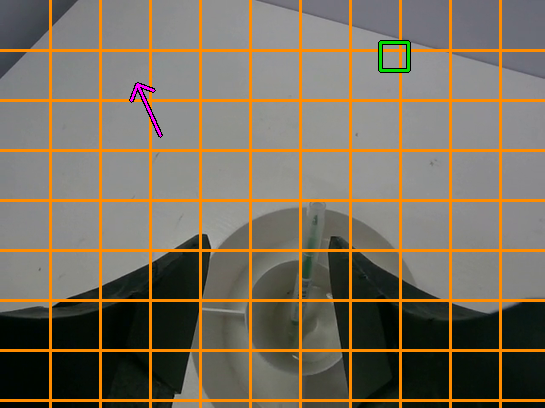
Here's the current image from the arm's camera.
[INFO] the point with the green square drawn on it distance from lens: 39.3 centimetres.
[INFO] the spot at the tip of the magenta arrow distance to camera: 43.0 centimetres.
